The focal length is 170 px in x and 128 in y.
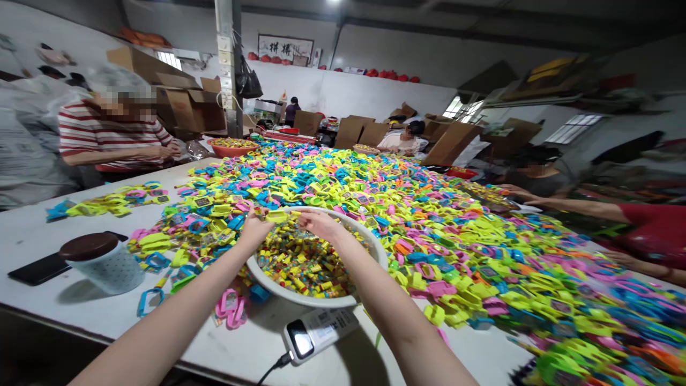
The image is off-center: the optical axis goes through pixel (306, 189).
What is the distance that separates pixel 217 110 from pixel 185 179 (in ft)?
5.352

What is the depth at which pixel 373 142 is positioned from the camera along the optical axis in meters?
3.170

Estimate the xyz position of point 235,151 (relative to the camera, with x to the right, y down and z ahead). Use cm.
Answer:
(-52.7, -38.0, 124.2)

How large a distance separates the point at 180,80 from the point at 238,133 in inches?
31.00

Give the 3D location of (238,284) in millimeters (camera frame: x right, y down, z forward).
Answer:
(-163, 301, 401)

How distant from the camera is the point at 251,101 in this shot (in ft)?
7.420

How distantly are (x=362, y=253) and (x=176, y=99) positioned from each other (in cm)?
199.1

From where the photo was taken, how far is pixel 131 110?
3.673 ft

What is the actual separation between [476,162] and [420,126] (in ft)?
9.978

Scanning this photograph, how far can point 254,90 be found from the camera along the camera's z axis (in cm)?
124.9

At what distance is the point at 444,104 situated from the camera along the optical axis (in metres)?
5.504

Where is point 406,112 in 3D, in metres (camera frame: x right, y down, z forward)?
(2.485, -2.580, 4.142)

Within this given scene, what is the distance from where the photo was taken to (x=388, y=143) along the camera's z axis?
88.17 inches

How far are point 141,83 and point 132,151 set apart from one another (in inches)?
15.80

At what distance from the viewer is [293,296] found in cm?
28.9

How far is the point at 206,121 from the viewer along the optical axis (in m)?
1.707

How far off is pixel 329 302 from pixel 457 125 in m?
2.119

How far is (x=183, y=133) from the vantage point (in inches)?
71.39
